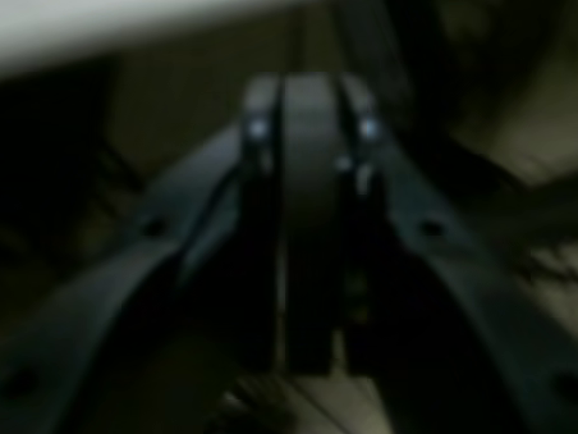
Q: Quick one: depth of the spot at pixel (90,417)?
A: 66 millimetres
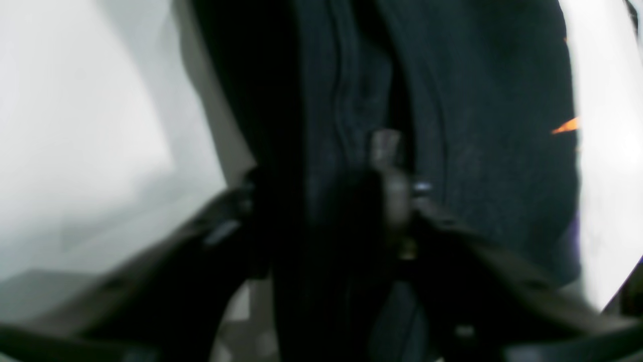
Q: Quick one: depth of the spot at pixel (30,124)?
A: 84 millimetres
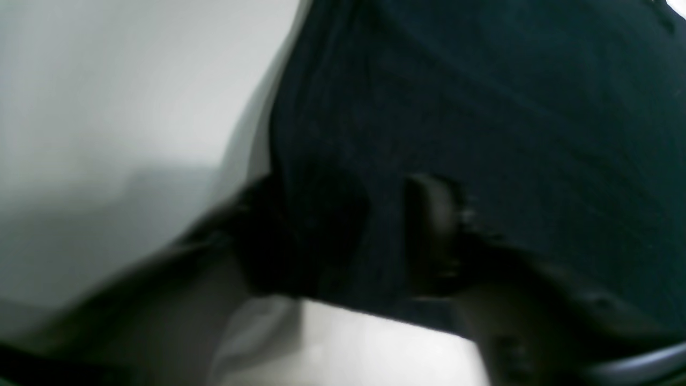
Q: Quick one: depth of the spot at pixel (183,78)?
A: 117 millimetres
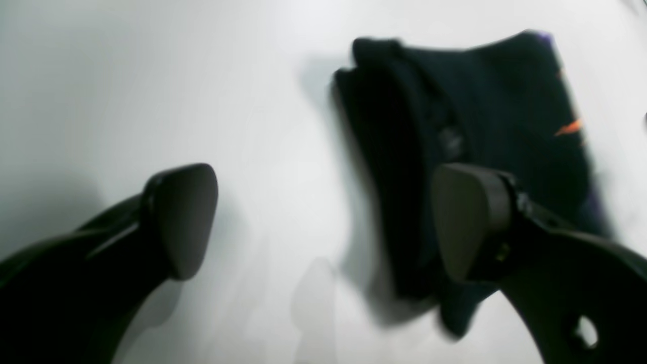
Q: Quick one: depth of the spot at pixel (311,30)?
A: 232 millimetres
